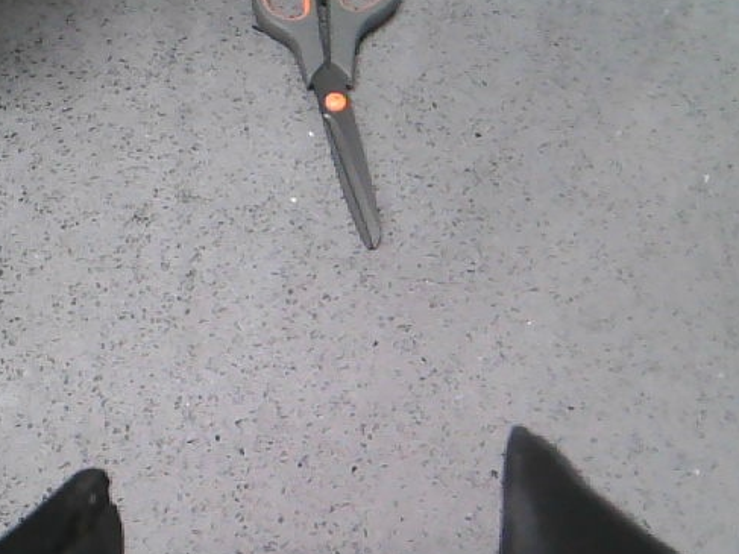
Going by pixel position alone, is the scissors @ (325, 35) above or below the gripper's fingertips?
Above.
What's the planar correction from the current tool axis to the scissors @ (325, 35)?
0.007 meters to the right and 0.069 meters up.
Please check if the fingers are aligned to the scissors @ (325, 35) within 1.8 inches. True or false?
False.
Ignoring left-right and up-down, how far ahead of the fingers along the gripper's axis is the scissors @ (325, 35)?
0.307 meters.
